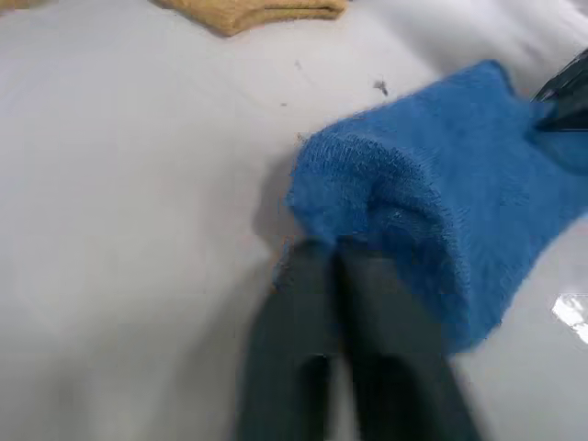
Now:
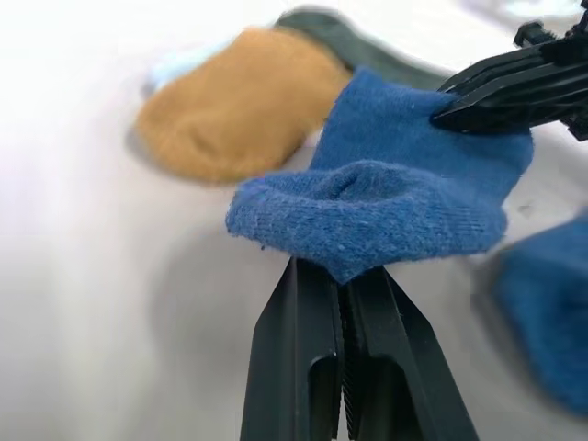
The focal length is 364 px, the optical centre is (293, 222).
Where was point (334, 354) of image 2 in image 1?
on the gripper
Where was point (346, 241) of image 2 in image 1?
moved
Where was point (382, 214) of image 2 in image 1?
moved
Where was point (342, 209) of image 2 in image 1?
moved
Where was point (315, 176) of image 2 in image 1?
moved
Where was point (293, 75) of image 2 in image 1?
out of view
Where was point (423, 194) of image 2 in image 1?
moved
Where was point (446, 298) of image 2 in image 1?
[253, 213]
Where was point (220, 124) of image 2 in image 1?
out of view
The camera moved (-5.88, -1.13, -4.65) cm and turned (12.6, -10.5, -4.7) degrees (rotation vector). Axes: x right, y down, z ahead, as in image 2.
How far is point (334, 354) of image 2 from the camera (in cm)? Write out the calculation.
In image 1: it moves with the camera, so can't triangulate
Depth ≈ 5.9 cm
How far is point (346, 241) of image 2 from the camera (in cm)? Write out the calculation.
In image 1: it moved, so can't triangulate
Depth ≈ 6.9 cm
